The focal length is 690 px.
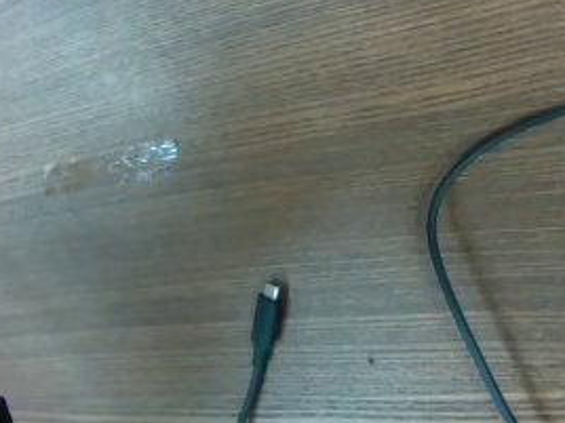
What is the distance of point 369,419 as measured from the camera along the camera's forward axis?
303 mm

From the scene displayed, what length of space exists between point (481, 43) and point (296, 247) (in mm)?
120

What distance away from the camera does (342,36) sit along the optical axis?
0.292 m

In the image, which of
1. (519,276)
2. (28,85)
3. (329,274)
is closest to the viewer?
(519,276)

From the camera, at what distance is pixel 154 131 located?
34.5 centimetres

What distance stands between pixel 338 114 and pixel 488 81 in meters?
0.066

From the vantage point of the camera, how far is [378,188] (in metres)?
0.290

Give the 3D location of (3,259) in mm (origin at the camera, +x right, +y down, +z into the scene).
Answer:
(-157, 27, 404)

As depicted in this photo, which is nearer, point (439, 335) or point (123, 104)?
point (439, 335)

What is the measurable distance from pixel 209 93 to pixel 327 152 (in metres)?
0.067

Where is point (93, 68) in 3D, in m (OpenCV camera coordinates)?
(-0.096, -0.074, 0.360)

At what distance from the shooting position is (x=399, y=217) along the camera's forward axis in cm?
28.7

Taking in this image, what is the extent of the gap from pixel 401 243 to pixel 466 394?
68 mm

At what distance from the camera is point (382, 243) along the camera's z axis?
29.2cm

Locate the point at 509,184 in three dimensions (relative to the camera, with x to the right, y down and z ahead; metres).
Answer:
(0.090, -0.011, 0.264)

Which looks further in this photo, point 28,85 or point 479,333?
point 28,85

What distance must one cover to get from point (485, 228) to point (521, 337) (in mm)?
46

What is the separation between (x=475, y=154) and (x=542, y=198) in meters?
0.031

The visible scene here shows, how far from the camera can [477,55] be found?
10.44 inches

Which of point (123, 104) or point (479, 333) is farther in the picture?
point (123, 104)

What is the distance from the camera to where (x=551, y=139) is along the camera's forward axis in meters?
0.255

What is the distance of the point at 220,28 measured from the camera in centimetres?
32.1

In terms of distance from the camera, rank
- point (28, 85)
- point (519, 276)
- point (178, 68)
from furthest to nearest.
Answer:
point (28, 85) > point (178, 68) > point (519, 276)
